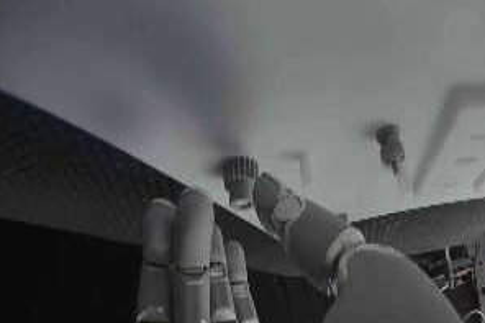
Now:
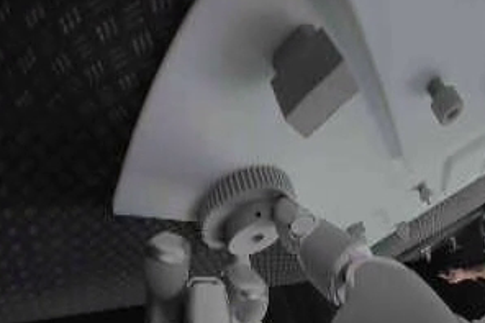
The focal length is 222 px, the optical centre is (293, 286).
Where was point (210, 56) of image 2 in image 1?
out of view
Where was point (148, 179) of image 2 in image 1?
moved
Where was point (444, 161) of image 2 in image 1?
[446, 94]
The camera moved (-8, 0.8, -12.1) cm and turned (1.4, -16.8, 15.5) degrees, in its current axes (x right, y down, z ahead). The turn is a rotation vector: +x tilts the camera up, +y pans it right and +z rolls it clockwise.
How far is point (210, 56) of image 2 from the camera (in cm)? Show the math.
In image 1: out of view, so can't triangulate
Estimated depth ≈ 5.0 cm
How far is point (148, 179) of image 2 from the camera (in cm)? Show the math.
In image 1: it moved, so can't triangulate
Estimated depth ≈ 8.2 cm
